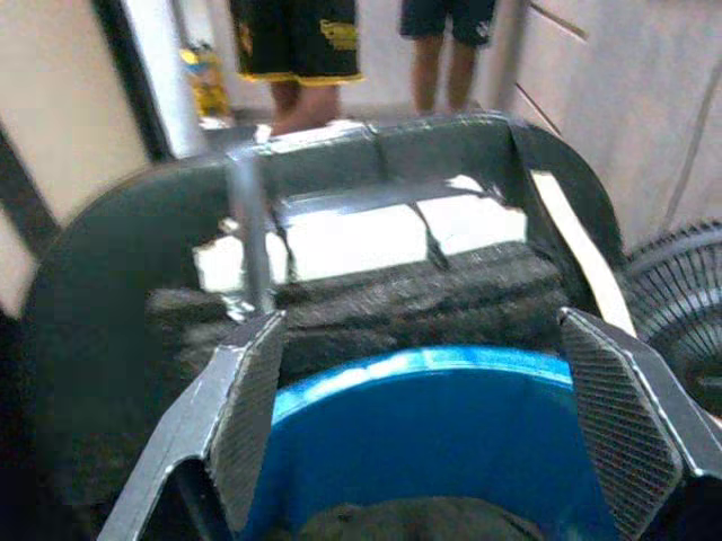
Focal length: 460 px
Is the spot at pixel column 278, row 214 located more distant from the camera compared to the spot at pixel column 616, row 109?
no
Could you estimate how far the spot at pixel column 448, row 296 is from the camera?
10.4 inches
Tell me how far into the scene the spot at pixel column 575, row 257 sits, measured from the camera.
10.7 inches
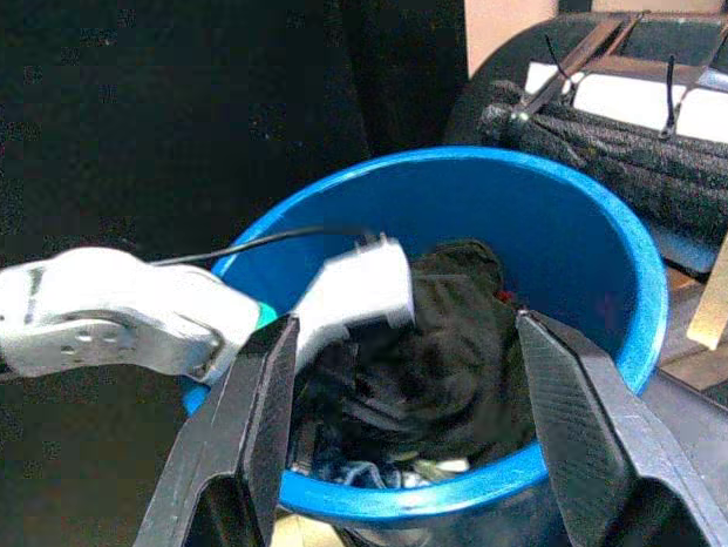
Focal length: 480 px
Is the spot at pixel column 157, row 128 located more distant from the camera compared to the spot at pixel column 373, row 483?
yes
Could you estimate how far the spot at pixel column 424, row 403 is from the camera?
13.0 inches
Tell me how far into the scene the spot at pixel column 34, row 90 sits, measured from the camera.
15.3 inches
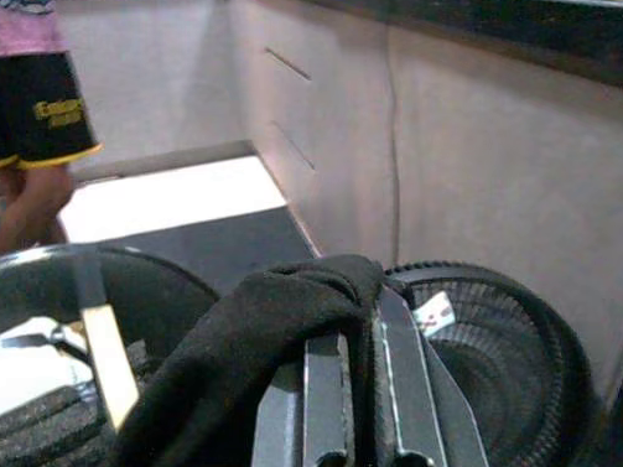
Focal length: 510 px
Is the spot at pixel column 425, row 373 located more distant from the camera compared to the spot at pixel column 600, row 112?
no
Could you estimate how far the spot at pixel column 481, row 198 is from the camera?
23.9 inches
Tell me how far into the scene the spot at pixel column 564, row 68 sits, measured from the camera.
17.4 inches
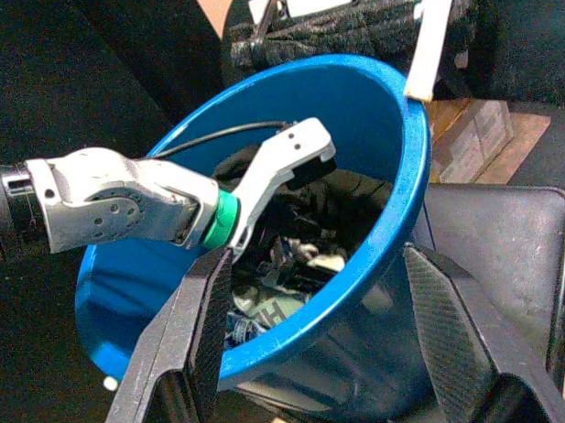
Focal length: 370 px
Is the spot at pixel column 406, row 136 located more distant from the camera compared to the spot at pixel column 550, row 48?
no
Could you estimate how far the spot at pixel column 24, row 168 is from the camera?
7.9 inches
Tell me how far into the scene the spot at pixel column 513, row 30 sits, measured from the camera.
12.4 inches
